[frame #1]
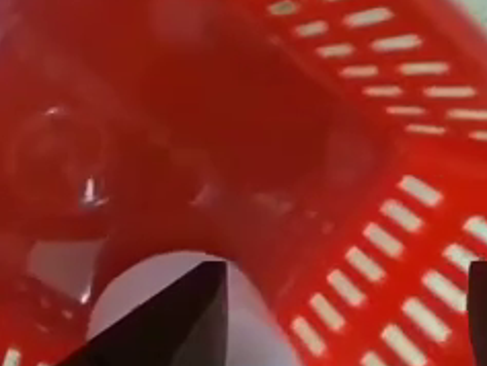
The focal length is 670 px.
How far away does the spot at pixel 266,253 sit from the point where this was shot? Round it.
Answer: ~6 inches
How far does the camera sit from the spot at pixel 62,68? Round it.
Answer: ~6 inches
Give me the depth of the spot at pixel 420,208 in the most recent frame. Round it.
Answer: ~6 inches
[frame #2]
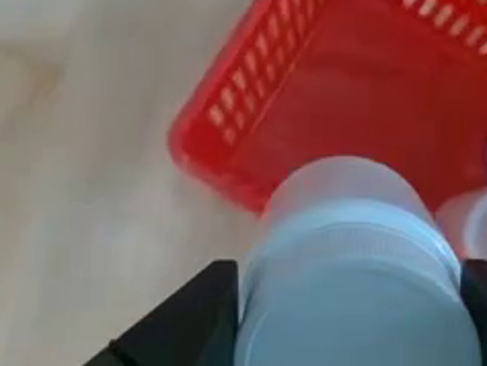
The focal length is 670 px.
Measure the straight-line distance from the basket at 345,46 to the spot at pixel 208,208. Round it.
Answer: ~3 inches
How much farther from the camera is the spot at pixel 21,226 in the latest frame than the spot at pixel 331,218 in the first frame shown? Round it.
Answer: 4 inches
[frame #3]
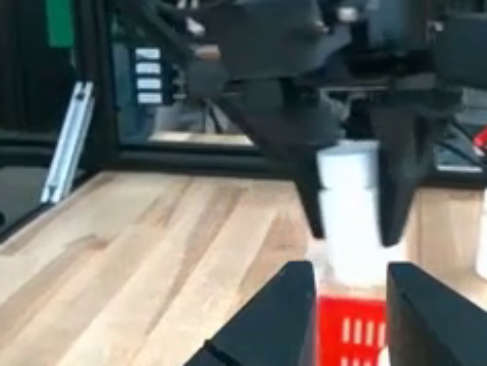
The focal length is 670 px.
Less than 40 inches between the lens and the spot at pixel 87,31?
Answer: Yes
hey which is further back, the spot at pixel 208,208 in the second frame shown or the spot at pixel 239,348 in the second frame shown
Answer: The spot at pixel 208,208 in the second frame shown
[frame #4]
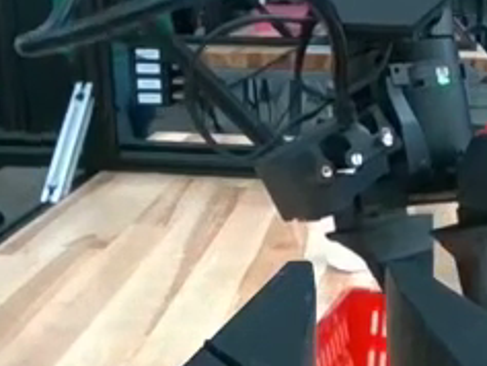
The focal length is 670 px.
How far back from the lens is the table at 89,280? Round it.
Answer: ~21 inches
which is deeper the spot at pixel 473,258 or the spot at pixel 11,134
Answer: The spot at pixel 11,134
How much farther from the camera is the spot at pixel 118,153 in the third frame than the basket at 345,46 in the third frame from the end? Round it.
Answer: 22 inches
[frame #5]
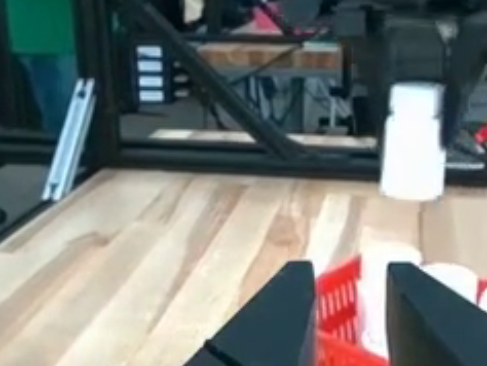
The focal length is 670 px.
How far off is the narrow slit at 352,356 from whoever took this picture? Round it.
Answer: ~13 inches
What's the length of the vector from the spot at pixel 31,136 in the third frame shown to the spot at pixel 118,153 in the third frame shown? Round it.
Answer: ~6 inches
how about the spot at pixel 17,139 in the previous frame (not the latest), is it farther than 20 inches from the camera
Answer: Yes
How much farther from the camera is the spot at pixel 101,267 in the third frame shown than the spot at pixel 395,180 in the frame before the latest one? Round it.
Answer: 10 inches
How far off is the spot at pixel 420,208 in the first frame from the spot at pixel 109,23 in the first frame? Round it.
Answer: ~3 inches
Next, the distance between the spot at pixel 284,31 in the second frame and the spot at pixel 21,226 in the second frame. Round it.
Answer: ~5 inches
